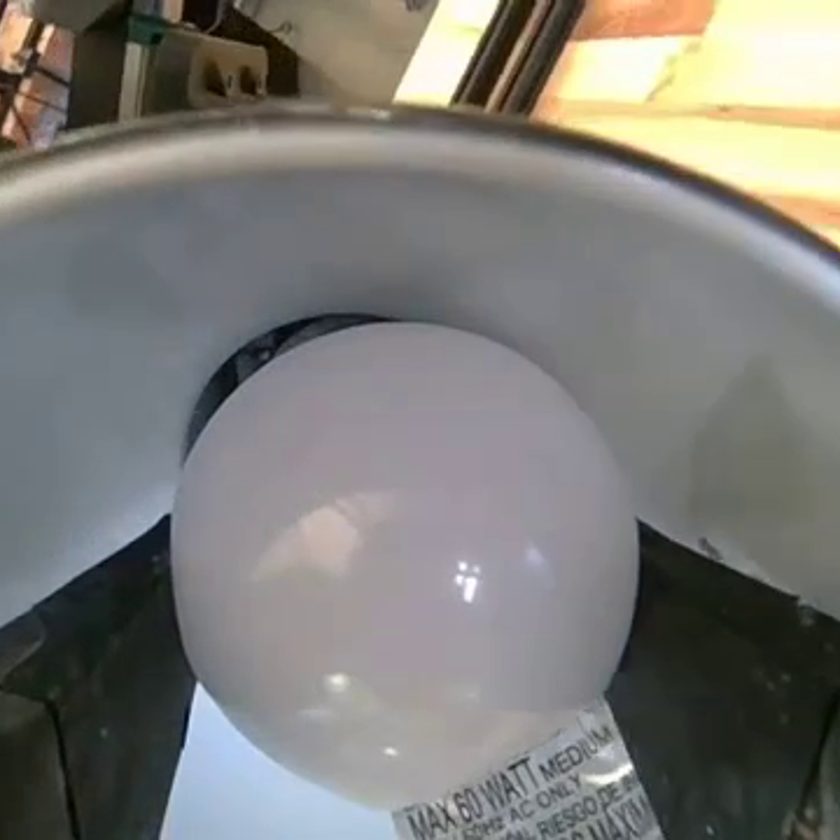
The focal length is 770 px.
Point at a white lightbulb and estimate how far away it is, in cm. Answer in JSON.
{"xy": [400, 572], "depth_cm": 7.4}
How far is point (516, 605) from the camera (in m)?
0.074
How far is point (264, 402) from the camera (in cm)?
8.1
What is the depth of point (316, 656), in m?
0.073
